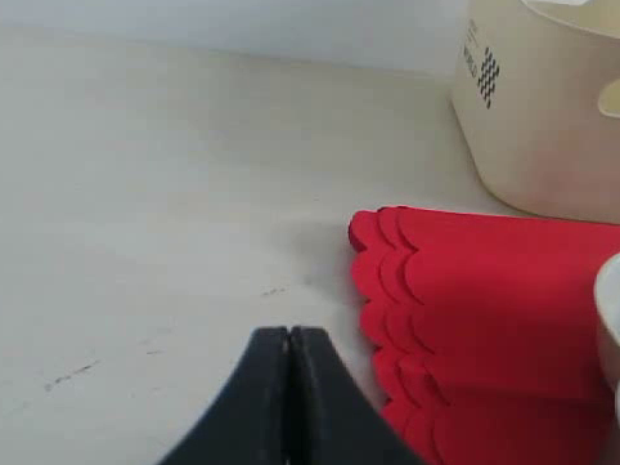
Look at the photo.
How far into the scene is the point at x=618, y=70, counting from the camera? No need to be exact.
Around 39 cm.
What distance is there between the bin at x=580, y=84 and the point at x=283, y=8? No need to be exact.
Around 33 cm.
Guess how far the bin at x=580, y=84 is from the lens. No need to be exact.
Around 40 cm.
The point at x=39, y=72 — depth? No need to be exact.
Around 57 cm.
What's the camera depth reading for the point at x=106, y=430? No need to be exact.
Around 30 cm.
Tell me the distance from the camera to the point at x=408, y=63. No need to be exact.
Around 66 cm.
What's the distance to the point at x=4, y=217 from the camera position? No need to be exact.
Around 41 cm.
